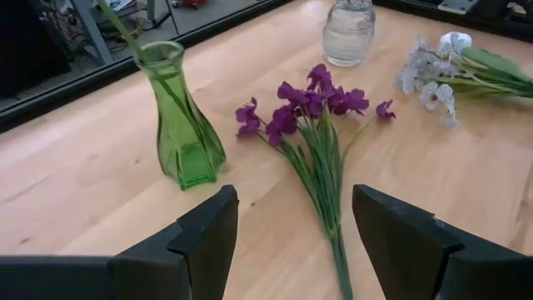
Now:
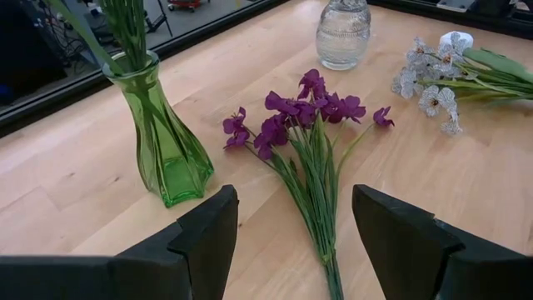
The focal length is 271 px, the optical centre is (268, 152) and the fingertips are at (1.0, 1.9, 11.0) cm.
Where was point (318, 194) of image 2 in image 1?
[325, 177]
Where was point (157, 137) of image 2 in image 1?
[177, 124]
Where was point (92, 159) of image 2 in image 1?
[112, 144]
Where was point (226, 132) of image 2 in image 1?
[239, 120]
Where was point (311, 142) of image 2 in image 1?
[319, 130]
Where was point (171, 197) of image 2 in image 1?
[186, 180]
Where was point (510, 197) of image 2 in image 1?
[501, 185]
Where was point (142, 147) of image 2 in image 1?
[163, 133]
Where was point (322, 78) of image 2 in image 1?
[329, 73]
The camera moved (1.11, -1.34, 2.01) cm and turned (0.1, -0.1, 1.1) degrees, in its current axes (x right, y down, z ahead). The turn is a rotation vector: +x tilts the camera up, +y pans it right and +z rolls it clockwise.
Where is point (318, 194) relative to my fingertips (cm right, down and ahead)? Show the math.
In image 1: (325, 177)
Lens distortion: small
With the camera's turn undone = (325, 177) rotated by (-0.1, 0.1, -1.1) degrees = (326, 176)
Shift in y = 176 - 194 = -18 px
Pixels from centre = 176 - 152 = 24 px
Depth = (focal length * move down - pixels from centre * move ahead) / shift = (271 * (-1.34) - 24 * 2.01) / (-18) = (-363.14 - 48.24) / (-18) = -411.38 / (-18) = 22.9 cm
Right of the camera = (x - centre x) * depth / focal length = (318 - 268) * 22.9 / 271 = 4.2 cm
Down from the camera = (y - centre y) * depth / focal length = (194 - 152) * 22.9 / 271 = 3.5 cm
Offset = (right, down, depth) - fingertips = (4.2, 3.5, 22.9) - (1.0, 1.9, 11.0) = (3.2, 1.6, 11.9) cm
Between the fingers? no
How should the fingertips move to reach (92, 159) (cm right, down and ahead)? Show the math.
In image 1: (112, 144)
Lens distortion: small
With the camera's turn undone = (112, 144) rotated by (-0.1, 0.1, -1.1) degrees = (113, 147)
Shift in x = 113 - 92 = 21 px
Pixels from centre = 113 - 268 = -155 px
Depth = (focal length * move right - pixels from centre * move ahead) / shift = (271 * 1.11 - (-155) * 2.01) / 21 = (300.81 - (-311.55)) / 21 = 612.36 / 21 = 29.2 cm
Right of the camera: about -19.3 cm
Down from the camera: about 0.7 cm
Offset = (right, down, depth) - fingertips = (-19.3, 0.7, 29.2) - (1.0, 1.9, 11.0) = (-20.3, -1.2, 18.2) cm
Between the fingers? no
